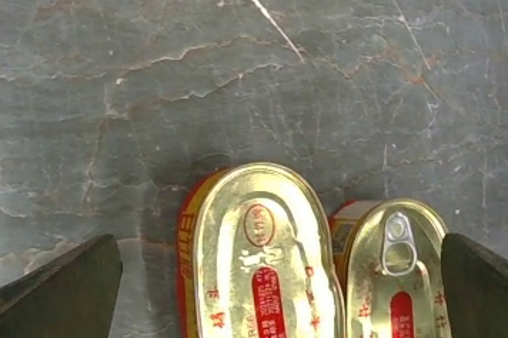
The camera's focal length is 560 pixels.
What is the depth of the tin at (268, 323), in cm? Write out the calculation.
Physical size ≈ 7.5 cm
Edge pixels: (185, 337), (343, 312)
Apparent size = √((343 - 185)² + (337 - 312)²) = 160 px
Distance = focal length × physical size / apparent size = 560 × 7.5 / 160 = 26.2 cm
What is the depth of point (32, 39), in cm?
25.5
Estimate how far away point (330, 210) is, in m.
0.315
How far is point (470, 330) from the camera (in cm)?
12.2
